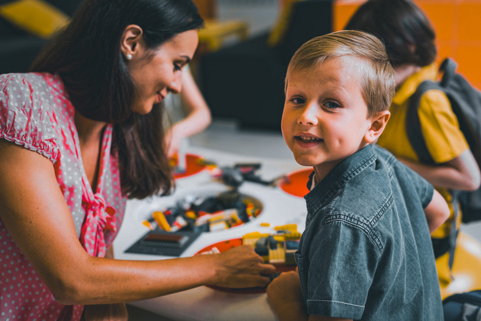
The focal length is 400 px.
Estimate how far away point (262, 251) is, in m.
0.949
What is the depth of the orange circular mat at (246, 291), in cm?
95.0
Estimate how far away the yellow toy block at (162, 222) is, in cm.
125.3
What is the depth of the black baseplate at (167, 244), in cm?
104.7
